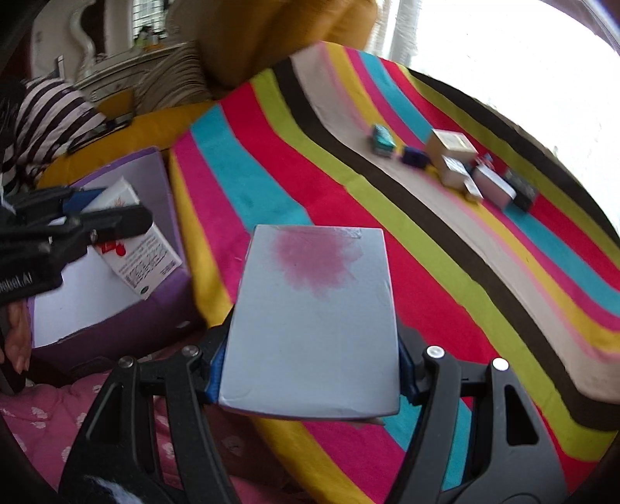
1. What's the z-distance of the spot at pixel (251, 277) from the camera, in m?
The spot at pixel (251, 277) sits about 0.092 meters away.
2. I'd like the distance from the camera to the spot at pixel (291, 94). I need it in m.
Its depth is about 0.373 meters.
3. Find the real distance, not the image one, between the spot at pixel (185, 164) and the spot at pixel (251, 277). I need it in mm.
Around 289 millimeters.
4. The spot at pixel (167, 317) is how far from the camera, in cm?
That's 18.7 centimeters.
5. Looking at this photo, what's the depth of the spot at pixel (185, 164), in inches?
That's 11.7 inches.
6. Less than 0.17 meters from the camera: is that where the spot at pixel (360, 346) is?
Yes.
